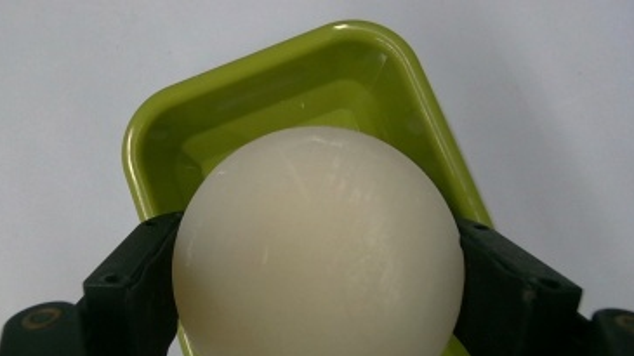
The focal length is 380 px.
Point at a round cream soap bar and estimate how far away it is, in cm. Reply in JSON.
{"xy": [320, 266], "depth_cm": 6.9}
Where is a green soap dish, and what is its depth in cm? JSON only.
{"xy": [341, 77], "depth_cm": 12.5}
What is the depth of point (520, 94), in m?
0.141
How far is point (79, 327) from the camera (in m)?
0.062
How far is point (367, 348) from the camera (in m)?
0.069
